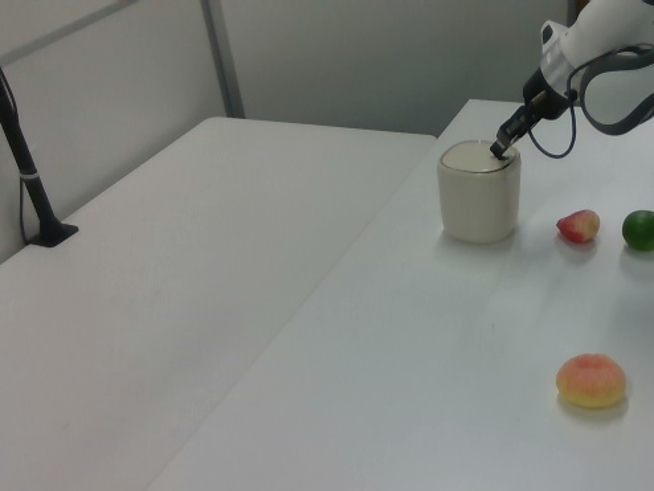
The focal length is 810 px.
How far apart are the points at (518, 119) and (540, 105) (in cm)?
4.4
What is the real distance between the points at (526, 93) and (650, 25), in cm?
21.5
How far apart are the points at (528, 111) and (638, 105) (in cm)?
23.5
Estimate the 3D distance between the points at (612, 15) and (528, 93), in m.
0.182
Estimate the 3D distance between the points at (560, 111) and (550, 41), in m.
0.103
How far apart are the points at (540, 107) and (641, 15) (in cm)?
20.5
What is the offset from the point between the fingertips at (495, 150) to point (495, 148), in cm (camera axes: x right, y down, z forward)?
-0.1, 0.1, -1.6
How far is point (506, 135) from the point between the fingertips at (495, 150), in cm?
9.4
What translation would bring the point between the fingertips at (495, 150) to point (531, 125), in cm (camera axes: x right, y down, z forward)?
4.8, -2.1, -8.7
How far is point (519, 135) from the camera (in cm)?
128.4
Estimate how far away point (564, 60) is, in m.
1.145
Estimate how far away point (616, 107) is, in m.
1.036
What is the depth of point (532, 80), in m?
1.212
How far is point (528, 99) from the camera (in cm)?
121.9
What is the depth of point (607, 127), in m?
1.065
